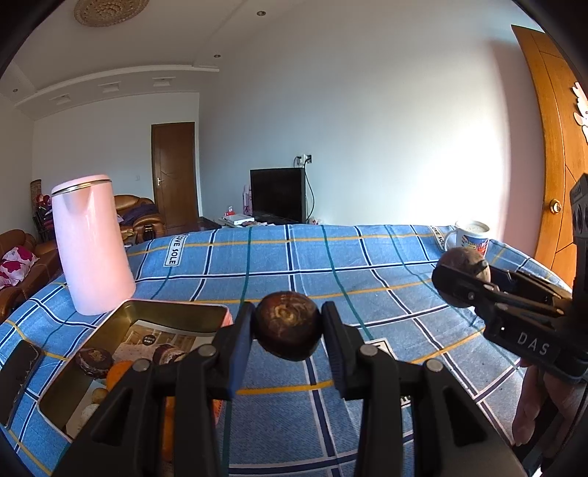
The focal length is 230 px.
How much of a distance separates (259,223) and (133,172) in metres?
3.008

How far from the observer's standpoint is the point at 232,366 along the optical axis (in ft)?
0.230

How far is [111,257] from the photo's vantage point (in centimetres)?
28.2

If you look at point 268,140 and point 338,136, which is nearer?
point 338,136

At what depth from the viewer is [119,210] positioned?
277.9cm

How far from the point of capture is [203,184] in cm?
399.3

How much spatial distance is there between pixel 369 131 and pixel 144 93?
163.72 inches

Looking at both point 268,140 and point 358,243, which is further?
point 268,140

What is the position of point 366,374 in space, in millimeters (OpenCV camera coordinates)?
(28, 44, 67)

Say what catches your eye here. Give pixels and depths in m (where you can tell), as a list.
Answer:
- open tin (173, 312): 0.240 m
- worktop (368, 264): 0.422 m
- pink kettle (92, 246)
- small dark round fruit (287, 325): 0.104 m

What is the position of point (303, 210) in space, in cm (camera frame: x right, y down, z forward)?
(12.5, -31.3, 172.6)

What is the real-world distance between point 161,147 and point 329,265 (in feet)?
14.412

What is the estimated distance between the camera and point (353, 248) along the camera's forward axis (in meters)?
0.450

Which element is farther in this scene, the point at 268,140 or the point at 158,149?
the point at 158,149

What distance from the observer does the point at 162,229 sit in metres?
2.926

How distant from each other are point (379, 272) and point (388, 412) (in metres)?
0.384

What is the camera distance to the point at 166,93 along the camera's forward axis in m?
3.074

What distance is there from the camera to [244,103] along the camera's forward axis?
2332 mm
